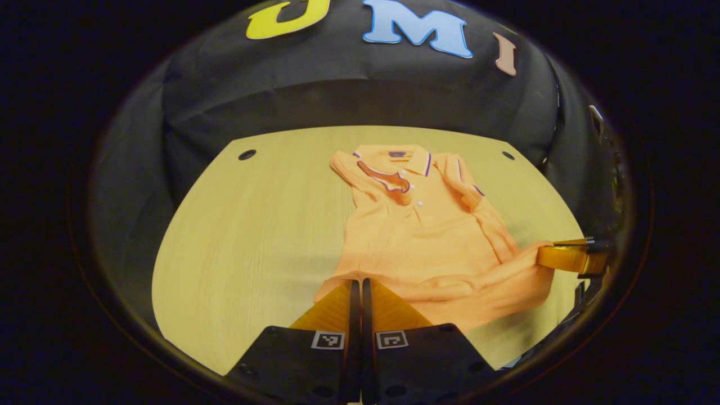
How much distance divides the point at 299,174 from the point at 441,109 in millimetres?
572

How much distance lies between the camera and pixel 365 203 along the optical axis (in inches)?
11.63

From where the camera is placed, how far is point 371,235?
0.258 metres

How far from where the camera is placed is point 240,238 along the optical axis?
10.00 inches

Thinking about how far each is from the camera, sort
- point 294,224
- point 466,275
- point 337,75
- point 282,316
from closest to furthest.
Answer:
point 282,316 < point 466,275 < point 294,224 < point 337,75

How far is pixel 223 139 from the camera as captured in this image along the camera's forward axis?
0.543 m

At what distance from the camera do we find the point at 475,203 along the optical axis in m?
0.278

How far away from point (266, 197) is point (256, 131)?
0.436 meters

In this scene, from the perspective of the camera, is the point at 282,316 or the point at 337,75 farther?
the point at 337,75

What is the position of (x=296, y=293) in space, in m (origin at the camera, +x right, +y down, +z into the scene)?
(-0.082, 0.130, 0.200)

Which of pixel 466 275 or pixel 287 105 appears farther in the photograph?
pixel 287 105

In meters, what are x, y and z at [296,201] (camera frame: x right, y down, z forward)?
(-0.116, -0.009, 0.316)

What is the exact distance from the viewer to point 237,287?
0.634 ft

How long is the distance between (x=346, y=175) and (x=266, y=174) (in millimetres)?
194

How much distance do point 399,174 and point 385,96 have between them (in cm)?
41.7

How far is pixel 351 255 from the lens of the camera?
23.7cm

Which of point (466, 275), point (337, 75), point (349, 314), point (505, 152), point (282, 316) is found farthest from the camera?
point (505, 152)

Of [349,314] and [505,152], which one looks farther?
[505,152]

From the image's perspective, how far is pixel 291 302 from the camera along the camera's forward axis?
18.9cm

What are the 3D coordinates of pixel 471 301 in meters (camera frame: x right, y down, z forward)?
(0.149, 0.143, 0.171)

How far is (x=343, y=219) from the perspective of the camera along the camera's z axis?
11.40 inches

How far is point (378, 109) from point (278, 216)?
1.697ft

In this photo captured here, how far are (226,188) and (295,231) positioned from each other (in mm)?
248
